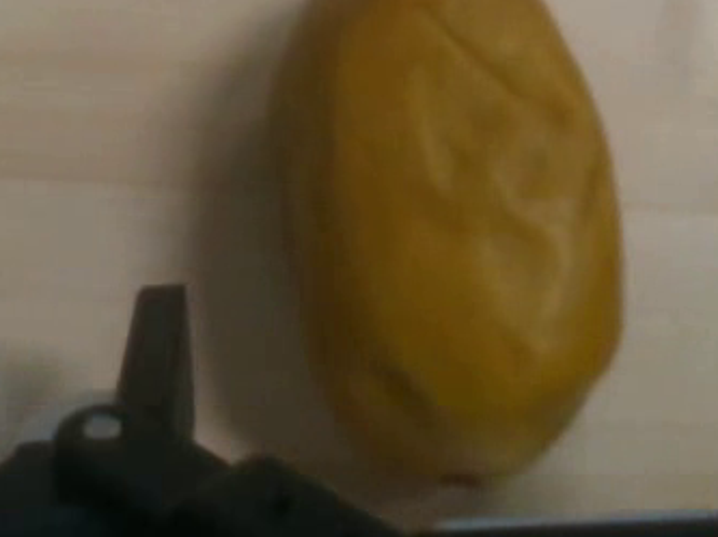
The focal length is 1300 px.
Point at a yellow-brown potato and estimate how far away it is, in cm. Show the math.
Location: (438, 136)
Edges: (288, 226), (612, 179)
Size in the image = sqrt((612 - 288)^2 + (226 - 179)^2) = 327 px
Actual size: about 5.2 cm
Depth = focal length * actual size / size in the image = 1300 * 5.2 / 327 = 20.7 cm
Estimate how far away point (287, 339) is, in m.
0.238
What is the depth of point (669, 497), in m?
0.243
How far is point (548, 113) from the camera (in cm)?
20.5
